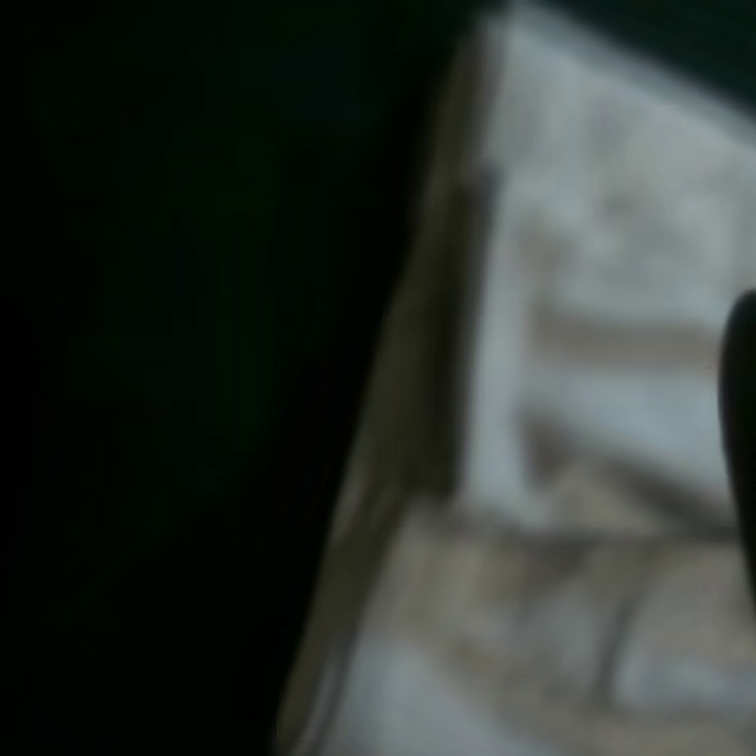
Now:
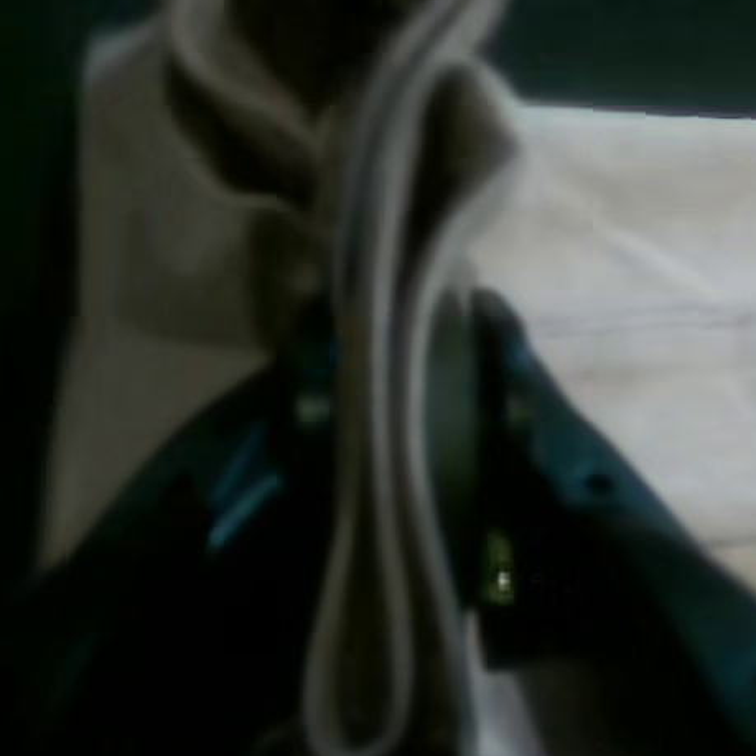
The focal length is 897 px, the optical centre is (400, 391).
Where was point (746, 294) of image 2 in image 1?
out of view
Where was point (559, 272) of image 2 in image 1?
out of view
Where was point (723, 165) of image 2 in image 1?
out of view
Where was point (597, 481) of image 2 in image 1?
on the gripper
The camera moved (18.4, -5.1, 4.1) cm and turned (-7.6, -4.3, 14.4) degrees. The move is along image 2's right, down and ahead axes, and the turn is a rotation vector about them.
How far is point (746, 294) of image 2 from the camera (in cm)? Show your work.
Same point in image 1: out of view, so can't triangulate
Estimated depth ≈ 20.7 cm
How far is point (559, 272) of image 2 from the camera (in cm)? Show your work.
Same point in image 1: out of view, so can't triangulate
Estimated depth ≈ 19.8 cm
